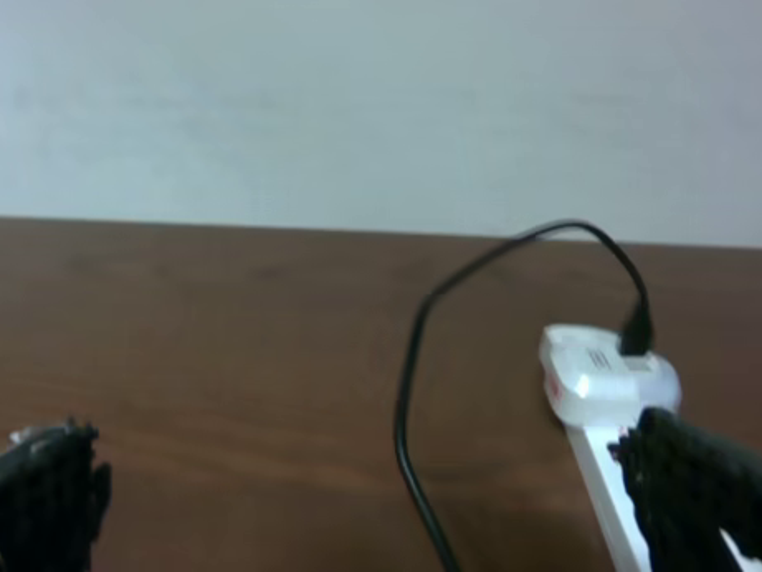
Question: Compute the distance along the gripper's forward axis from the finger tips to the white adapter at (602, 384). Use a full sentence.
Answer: For the fingertips to be even with the white adapter at (602, 384), the arm must advance 17.9 centimeters.

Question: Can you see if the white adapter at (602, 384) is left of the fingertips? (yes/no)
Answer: No.

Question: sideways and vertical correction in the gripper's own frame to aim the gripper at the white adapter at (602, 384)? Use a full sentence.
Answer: The sideways and vertical offset from the gripper's axis to the white adapter at (602, 384) is 14.5 centimeters to the right and 11.3 centimeters down.

